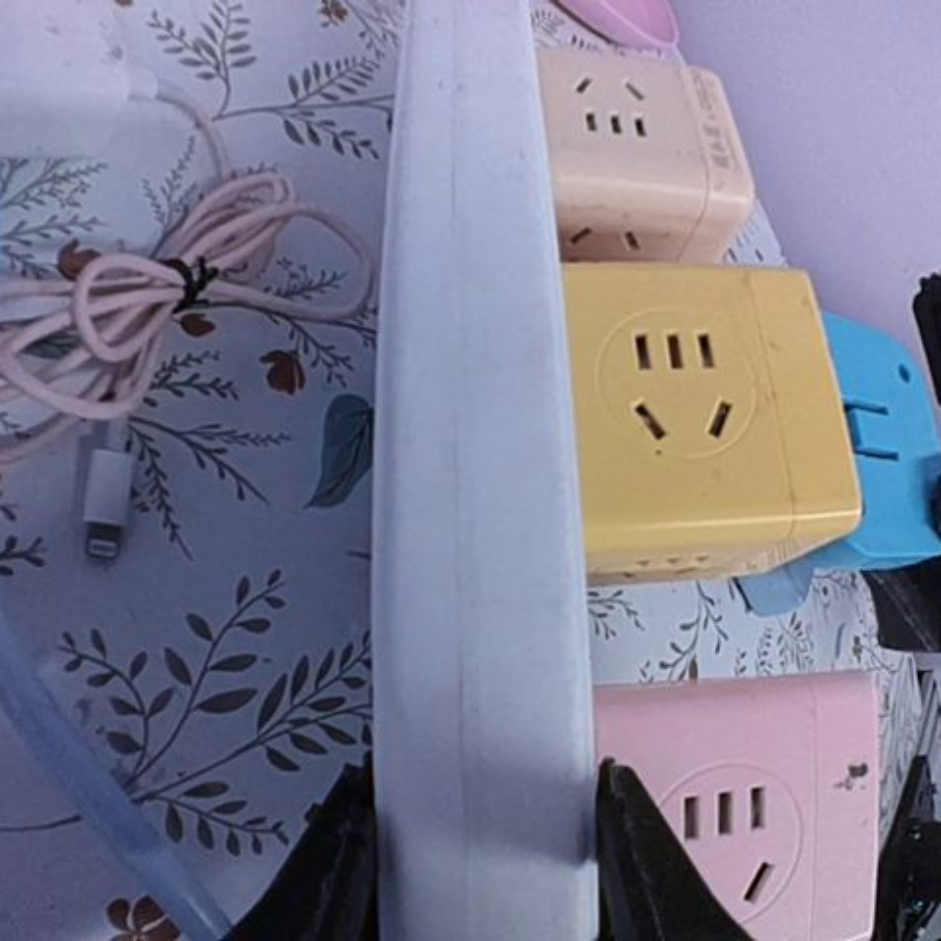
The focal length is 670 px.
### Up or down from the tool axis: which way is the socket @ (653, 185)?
up

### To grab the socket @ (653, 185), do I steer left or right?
right

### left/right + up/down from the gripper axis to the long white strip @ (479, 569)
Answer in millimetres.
2 millimetres left, 37 millimetres up

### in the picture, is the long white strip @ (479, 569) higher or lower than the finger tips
higher

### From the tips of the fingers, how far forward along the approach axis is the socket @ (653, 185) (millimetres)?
96 millimetres

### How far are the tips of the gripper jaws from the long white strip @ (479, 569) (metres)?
0.038 metres

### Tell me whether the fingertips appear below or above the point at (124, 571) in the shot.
below

